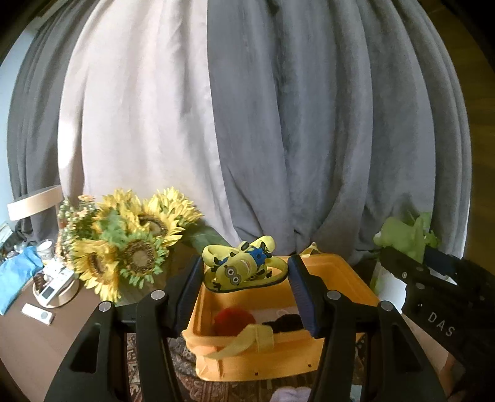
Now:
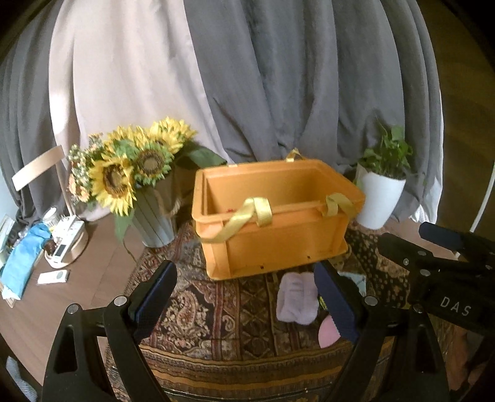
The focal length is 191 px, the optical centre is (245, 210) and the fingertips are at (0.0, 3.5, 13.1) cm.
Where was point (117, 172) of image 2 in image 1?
[100, 260]
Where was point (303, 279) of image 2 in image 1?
[298, 393]
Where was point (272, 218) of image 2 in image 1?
[274, 347]
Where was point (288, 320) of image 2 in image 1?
out of view
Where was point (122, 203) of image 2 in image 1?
[108, 291]
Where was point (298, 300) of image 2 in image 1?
out of view
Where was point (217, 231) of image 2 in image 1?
[209, 351]
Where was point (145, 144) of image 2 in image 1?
[136, 231]
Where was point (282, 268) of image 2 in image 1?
[278, 377]
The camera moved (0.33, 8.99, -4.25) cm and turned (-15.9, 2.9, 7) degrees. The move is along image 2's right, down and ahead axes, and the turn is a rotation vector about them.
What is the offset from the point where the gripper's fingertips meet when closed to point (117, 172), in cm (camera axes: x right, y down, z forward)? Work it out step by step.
Same point in image 1: (100, 260)
Lens distortion: too large to triangulate
Depth by eye ≈ 23.2 cm
Right of the camera ≈ -19.1 cm
Down from the camera ≈ -5.7 cm
From the fingertips = (right, down, depth) - fingertips = (-19.1, -5.7, 23.2) - (0.0, 3.5, 13.1) = (-19.1, -9.2, 10.1) cm
Between the fingers? no
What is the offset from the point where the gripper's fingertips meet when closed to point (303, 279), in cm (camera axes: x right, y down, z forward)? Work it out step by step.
Same point in image 1: (298, 393)
Lens distortion: too large to triangulate
Depth by eye ≈ 27.5 cm
Right of the camera ≈ 9.0 cm
Down from the camera ≈ 10.7 cm
From the fingertips = (right, down, depth) - fingertips = (9.0, 10.7, 27.5) - (0.0, 3.5, 13.1) = (9.0, 7.2, 14.4) cm
Between the fingers? no
